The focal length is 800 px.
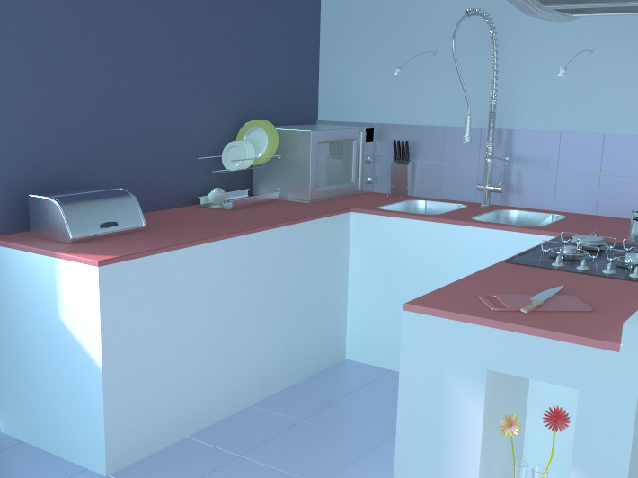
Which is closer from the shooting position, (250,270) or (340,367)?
(250,270)

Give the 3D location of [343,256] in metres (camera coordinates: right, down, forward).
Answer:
(0.12, 0.08, 3.78)

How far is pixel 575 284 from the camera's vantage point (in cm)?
237

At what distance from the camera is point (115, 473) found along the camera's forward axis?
2675 millimetres

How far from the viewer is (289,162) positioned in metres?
3.91

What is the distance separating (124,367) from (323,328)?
4.07ft

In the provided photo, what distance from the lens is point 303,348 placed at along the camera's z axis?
3.58m

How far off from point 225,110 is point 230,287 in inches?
43.8

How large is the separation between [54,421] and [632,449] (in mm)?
1909

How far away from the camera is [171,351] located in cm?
285

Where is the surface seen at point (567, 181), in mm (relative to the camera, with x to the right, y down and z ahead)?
(1161, -265, 3786)

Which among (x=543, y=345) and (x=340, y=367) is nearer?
(x=543, y=345)

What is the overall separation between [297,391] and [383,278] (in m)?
0.68

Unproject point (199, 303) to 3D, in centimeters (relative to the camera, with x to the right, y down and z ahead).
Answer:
(-44, 24, 295)

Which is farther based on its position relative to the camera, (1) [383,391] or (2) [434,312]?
(1) [383,391]

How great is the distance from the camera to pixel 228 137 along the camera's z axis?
12.8 feet

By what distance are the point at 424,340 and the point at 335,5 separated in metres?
2.74

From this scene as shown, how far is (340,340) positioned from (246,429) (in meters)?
0.91

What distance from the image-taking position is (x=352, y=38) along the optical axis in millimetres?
4330

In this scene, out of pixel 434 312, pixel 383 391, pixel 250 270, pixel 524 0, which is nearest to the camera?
pixel 434 312

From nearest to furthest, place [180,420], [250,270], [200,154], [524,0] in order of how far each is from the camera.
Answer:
1. [524,0]
2. [180,420]
3. [250,270]
4. [200,154]

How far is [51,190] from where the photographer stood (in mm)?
3057

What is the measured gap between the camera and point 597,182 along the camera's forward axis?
371cm
